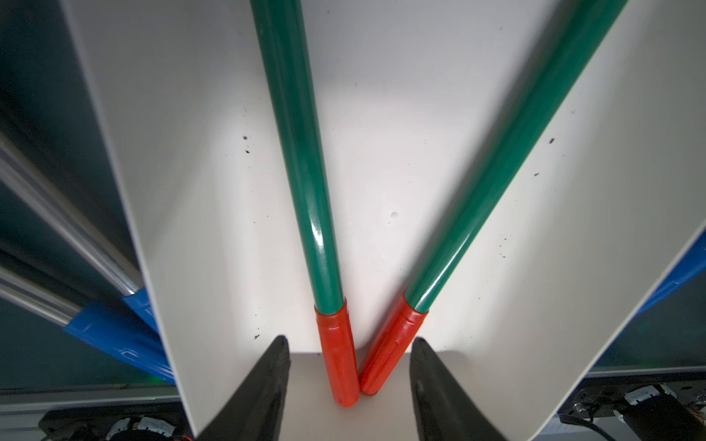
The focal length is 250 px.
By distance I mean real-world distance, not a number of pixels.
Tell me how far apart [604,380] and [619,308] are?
0.804 ft

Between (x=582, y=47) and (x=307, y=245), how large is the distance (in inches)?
6.83

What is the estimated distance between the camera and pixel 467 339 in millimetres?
247

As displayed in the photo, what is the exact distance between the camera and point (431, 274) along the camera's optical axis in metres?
0.182

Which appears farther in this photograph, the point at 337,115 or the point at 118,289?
the point at 118,289

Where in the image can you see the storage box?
[191,191]

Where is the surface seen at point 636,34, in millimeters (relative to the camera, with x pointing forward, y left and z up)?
(139, -163, 95)

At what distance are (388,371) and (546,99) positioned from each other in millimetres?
218

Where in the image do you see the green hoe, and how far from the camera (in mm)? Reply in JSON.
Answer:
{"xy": [305, 172], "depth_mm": 125}

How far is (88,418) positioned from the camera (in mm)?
263

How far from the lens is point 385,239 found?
18.6 cm

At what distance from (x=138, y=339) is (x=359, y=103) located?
242 mm

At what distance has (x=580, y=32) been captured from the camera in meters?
0.123

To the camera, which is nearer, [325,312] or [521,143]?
[521,143]

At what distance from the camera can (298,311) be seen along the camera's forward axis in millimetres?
213

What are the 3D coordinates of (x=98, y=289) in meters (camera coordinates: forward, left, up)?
(0.198, 0.201, -0.057)

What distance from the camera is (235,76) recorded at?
0.442 feet

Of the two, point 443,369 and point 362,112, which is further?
point 362,112

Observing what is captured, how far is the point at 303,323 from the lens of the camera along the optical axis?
0.724 ft
